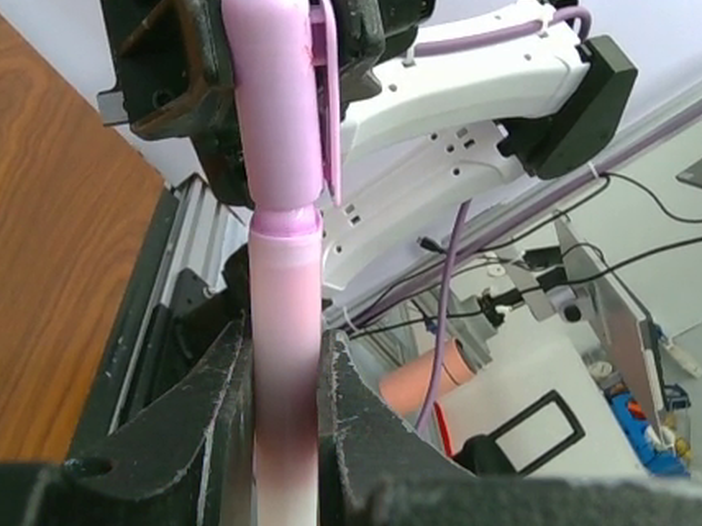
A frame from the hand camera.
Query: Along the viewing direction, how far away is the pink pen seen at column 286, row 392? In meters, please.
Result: 0.133 meters.
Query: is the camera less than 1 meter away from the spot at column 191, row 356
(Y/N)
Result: Y.
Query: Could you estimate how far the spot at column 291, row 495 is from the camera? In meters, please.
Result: 0.142 meters.
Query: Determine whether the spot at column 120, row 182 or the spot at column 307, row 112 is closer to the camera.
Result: The spot at column 307, row 112.
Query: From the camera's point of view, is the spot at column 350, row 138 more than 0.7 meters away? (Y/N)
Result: N.
